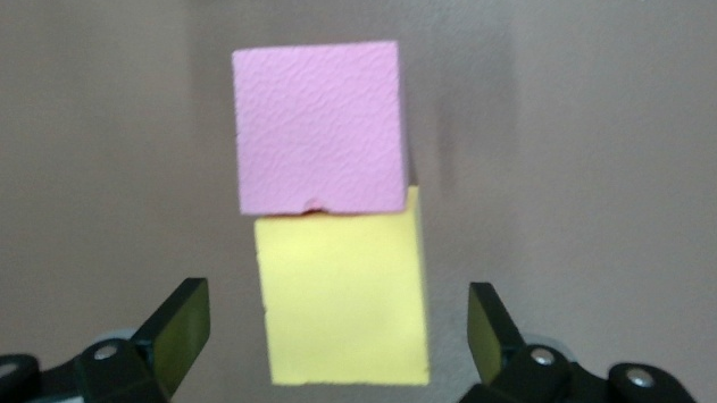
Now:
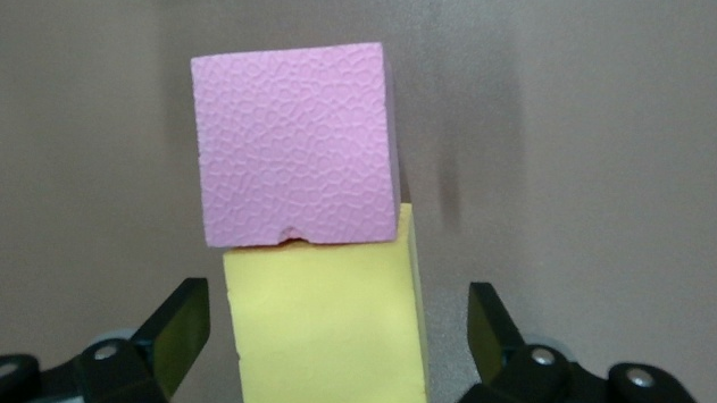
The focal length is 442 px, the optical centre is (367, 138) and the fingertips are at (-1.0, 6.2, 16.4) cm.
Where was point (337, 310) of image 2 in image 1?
[351, 271]
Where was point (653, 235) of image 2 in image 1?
[639, 222]
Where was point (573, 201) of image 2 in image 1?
[564, 188]
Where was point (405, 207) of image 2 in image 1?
[413, 188]
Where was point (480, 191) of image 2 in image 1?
[480, 176]
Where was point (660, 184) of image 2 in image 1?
[645, 176]
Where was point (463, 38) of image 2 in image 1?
[468, 39]
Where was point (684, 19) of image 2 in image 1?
[669, 27]
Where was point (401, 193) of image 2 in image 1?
[410, 174]
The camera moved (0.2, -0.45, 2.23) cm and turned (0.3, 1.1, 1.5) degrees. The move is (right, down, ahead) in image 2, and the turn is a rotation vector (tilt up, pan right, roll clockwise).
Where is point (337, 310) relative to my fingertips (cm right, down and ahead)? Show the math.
Same point in image 1: (351, 271)
Lens distortion: small
Corrected for the turn = (351, 271) rotated by (-0.3, -1.1, -1.5) degrees = (346, 274)
Disparity in y = 274 − 310 = -36 px
Pixels from centre = 274 − 138 = 136 px
Depth = (focal length × move down − pixels from centre × move ahead) ÷ disparity = (442 × (-0.45) − 136 × 2.23) ÷ (-36) = (-198.9 − 303.28) ÷ (-36) = -502.18 ÷ (-36) = 13.9 cm
Right of the camera = (x − centre x) × depth ÷ focal length = (337 − 367) × 13.9 ÷ 442 = -0.9 cm
Down from the camera = (y − centre y) × depth ÷ focal length = (310 − 138) × 13.9 ÷ 442 = 5.4 cm
Offset = (right, down, depth) − fingertips = (-0.9, 5.4, 13.9) − (-1.0, 6.2, 16.4) = (0.1, -0.8, -2.5) cm
Is that point where the fingertips would close? maybe
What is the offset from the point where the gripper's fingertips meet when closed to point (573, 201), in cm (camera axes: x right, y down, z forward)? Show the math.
Same point in image 1: (564, 188)
Lens distortion: small
Corrected for the turn = (564, 188) rotated by (-0.3, -1.1, -1.5) degrees = (555, 185)
Disparity in x = 555 − 573 = -18 px
Pixels from centre = 555 − 367 = 188 px
Depth = (focal length × move right − pixels from centre × move ahead) ÷ disparity = (442 × 0.2 − 188 × 2.23) ÷ (-18) = (88.4 − 419.24) ÷ (-18) = -330.84 ÷ (-18) = 18.4 cm
Right of the camera = (x − centre x) × depth ÷ focal length = (573 − 367) × 18.4 ÷ 442 = 8.6 cm
Down from the camera = (y − centre y) × depth ÷ focal length = (201 − 138) × 18.4 ÷ 442 = 2.6 cm
Offset = (right, down, depth) − fingertips = (8.6, 2.6, 18.4) − (-1.0, 6.2, 16.4) = (9.6, -3.6, 2.0) cm
Is that point where the fingertips would close? no
